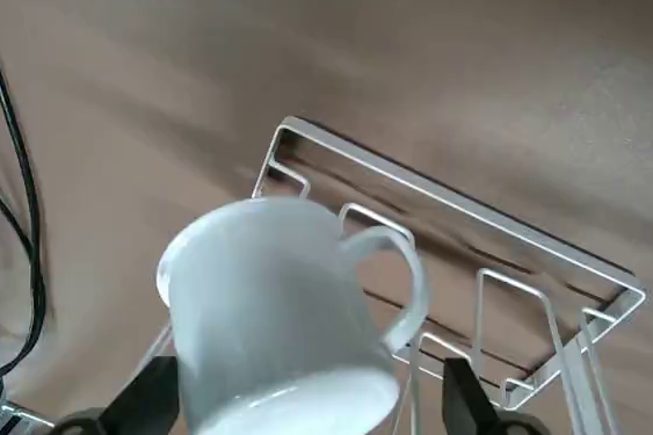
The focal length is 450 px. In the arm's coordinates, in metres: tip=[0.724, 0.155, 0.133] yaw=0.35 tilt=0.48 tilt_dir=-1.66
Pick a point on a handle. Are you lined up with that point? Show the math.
Handle: at (418, 290)
Where the gripper would land: (313, 364)
Offset right in the image ≈ 0.033 m
Offset up in the image ≈ 0.011 m
Image right, in the arm's axes = (cos(yaw), sin(yaw)) = (cos(0.35), sin(0.35)) = (0.939, 0.343)
Image up, in the arm's axes = (-sin(yaw), cos(yaw)) = (-0.343, 0.939)
Move = offset right * image right + offset up * image up = 0.033 * (0.939, 0.343) + 0.011 * (-0.343, 0.939) = (0.027, 0.022) m
Target = tip + move = (0.724, 0.155) + (0.027, 0.022) = (0.751, 0.177) m
Length of the move = sqrt(0.027^2 + 0.022^2) = 0.035 m
Lined up (within 0.02 m)? 0.035 >= 0.02, so no
